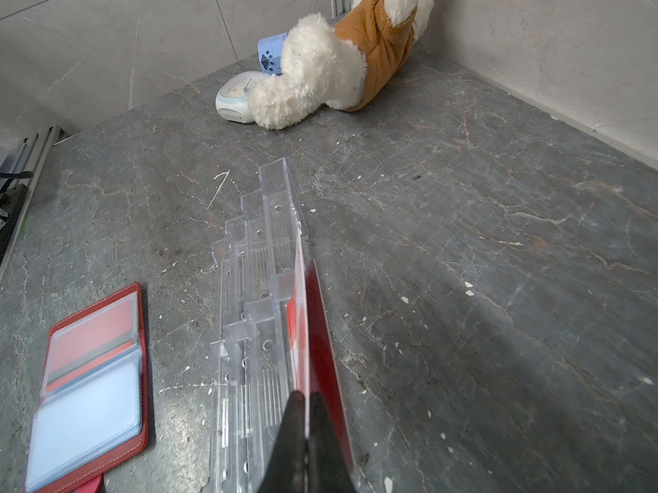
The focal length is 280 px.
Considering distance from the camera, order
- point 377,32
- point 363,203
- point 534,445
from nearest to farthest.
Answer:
1. point 534,445
2. point 363,203
3. point 377,32

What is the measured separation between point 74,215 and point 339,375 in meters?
0.454

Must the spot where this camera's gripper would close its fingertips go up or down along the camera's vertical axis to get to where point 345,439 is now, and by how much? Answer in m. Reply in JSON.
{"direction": "down", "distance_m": 0.075}

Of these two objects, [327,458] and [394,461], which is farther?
[394,461]

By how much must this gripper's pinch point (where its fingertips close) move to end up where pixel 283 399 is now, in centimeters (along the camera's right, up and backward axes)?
(-2.7, -6.1, -12.0)

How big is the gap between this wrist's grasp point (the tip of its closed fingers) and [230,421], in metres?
0.156

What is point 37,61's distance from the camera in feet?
1.689

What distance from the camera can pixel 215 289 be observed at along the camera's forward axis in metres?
0.279

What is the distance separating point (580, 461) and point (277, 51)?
568 mm

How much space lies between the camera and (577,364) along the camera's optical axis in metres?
0.203

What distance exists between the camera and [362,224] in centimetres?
29.6

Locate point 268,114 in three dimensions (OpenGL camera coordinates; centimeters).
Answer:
(-8.7, 17.5, -38.4)

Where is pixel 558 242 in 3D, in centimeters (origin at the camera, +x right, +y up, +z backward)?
(19.5, 0.3, -25.4)

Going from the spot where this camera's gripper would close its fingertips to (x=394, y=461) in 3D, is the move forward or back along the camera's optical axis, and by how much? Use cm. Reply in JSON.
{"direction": "forward", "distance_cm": 9.2}

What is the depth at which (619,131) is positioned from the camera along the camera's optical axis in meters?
0.320

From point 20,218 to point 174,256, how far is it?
34.0 cm

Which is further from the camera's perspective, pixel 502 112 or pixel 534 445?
pixel 502 112

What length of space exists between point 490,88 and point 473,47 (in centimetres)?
9.2

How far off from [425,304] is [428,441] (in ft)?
0.302

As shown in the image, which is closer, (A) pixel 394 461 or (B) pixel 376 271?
(A) pixel 394 461

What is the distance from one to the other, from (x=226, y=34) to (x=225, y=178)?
46.0cm

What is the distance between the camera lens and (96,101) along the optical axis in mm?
598

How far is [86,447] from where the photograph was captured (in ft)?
0.669

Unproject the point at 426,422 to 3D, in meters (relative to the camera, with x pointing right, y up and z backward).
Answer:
(0.066, -0.113, -0.195)

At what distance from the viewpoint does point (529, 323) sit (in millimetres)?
221

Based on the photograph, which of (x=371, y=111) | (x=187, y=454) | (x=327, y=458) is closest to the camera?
(x=327, y=458)

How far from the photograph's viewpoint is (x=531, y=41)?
14.18 inches
